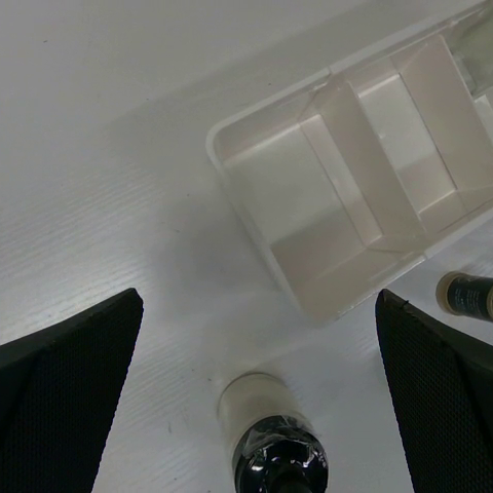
Give me the range from the camera to the whitish jar at (265, 416).
A) 26.1 cm
B) 129.6 cm
C) 75.9 cm
D) 44.5 cm
A) 26.1 cm
